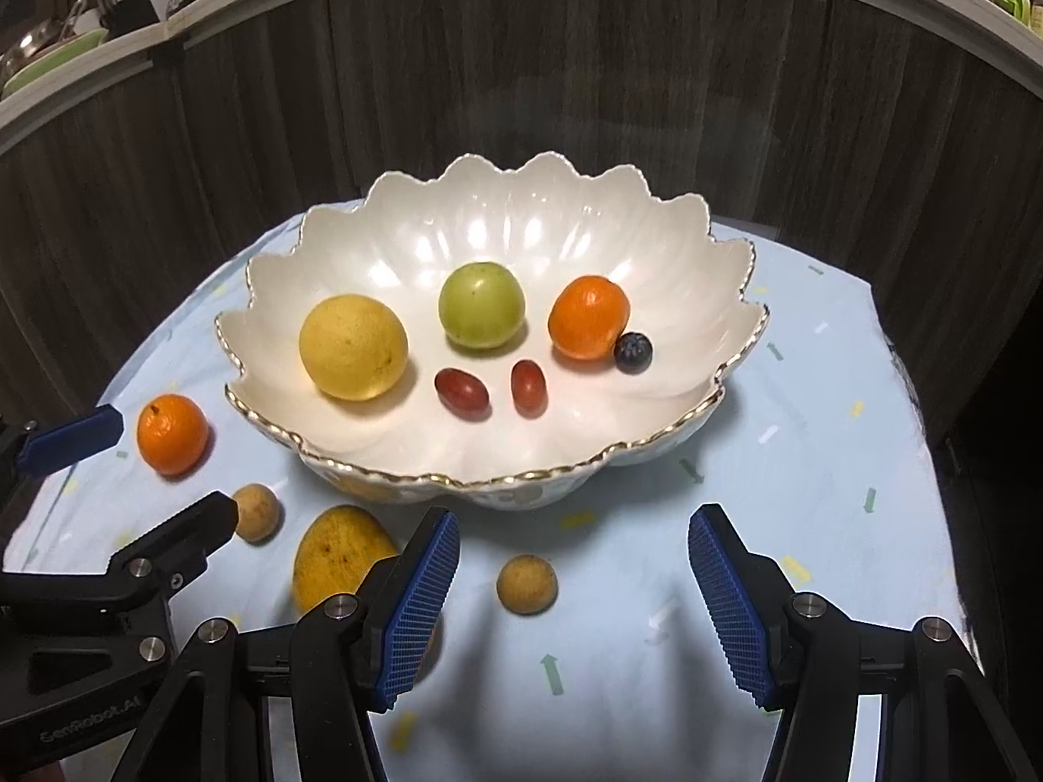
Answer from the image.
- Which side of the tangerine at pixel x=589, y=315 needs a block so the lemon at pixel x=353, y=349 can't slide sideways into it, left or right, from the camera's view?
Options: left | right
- left
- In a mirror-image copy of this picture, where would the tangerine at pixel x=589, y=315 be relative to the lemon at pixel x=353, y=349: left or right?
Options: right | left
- left
